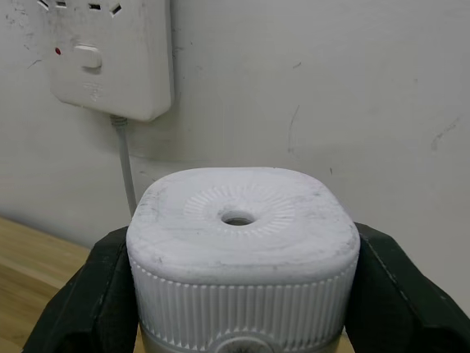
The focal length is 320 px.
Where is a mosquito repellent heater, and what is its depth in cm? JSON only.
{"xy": [242, 258], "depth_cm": 6.7}
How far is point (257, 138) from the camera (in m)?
0.21
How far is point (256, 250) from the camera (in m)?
0.07
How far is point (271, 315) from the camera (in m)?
0.07
